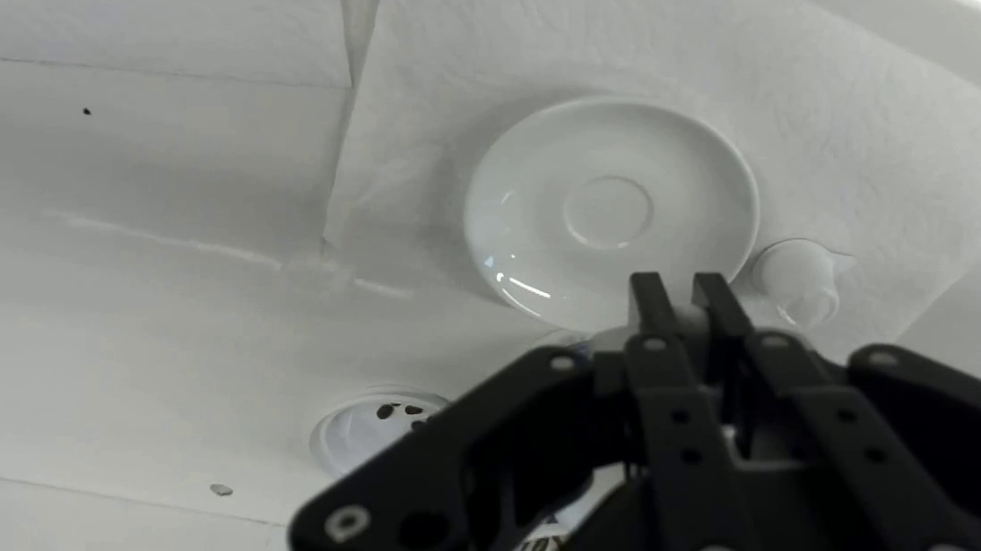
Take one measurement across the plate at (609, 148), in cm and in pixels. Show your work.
True size ≈ 12.2 cm
Opposite edges: (474, 262), (736, 151)
Size in the image = √((736 − 474)² + (262 − 151)²) = 285 px
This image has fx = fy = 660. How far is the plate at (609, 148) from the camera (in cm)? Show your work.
Depth = focal length × true size ÷ size in the image = 660 × 12.2 ÷ 285 = 28.3 cm
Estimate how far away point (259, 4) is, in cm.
23.7
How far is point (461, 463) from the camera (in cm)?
9.3
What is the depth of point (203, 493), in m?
0.435
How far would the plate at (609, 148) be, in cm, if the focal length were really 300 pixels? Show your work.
Depth = focal length × true size ÷ size in the image = 300 × 12.2 ÷ 285 = 12.8 cm
